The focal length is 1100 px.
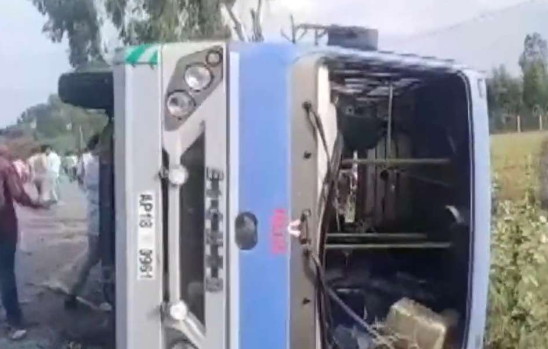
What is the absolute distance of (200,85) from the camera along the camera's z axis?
4430 mm

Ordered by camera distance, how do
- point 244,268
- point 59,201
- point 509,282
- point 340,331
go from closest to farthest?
point 244,268, point 340,331, point 509,282, point 59,201

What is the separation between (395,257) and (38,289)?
254 cm

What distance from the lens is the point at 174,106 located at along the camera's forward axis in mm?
4417

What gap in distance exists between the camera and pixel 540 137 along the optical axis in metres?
18.3

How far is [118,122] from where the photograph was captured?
4.45m

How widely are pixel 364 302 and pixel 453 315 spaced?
59cm

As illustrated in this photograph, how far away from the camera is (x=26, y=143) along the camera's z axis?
8393 mm

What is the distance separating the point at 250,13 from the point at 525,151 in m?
5.63

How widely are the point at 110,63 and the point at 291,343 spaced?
5.50 ft

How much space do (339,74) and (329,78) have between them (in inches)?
6.5

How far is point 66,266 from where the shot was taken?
6.80 meters

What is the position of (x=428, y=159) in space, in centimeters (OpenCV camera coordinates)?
(75, -7, 534)

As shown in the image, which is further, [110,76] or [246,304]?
[110,76]

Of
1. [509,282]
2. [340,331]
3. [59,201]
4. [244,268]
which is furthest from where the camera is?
[59,201]

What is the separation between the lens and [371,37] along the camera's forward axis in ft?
19.6

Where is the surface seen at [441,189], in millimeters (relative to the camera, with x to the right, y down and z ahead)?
(830, 73, 5445)

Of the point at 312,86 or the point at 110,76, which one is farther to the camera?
the point at 110,76

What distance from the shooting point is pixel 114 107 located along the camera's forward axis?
457cm

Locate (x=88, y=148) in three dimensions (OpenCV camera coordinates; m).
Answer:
(-1.11, -0.15, 6.58)

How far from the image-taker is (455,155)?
17.3 feet

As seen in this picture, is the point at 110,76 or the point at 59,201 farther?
the point at 59,201

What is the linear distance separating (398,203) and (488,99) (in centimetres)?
82
